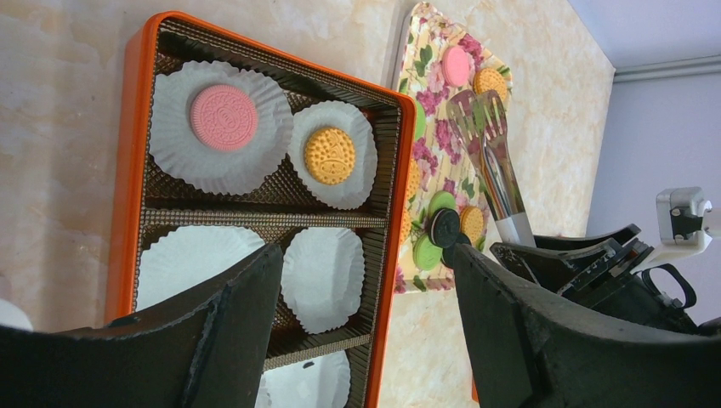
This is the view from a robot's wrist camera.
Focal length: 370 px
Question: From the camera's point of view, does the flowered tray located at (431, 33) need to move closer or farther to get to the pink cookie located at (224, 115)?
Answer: closer

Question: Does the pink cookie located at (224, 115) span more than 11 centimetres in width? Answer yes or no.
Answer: no

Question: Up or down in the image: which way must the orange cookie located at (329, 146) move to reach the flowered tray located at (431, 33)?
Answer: up

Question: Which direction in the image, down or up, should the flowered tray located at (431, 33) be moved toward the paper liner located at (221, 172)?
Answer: down

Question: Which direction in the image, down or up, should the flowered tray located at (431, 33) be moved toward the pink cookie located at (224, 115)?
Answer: down

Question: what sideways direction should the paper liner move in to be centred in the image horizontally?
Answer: right

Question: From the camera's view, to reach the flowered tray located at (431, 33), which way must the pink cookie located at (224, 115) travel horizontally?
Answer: right

